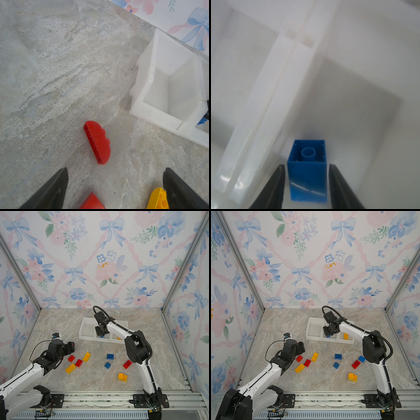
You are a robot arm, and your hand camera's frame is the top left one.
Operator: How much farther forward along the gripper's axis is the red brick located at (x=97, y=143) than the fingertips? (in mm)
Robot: 72 millimeters
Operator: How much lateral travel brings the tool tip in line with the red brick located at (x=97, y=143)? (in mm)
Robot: left by 25 millimeters
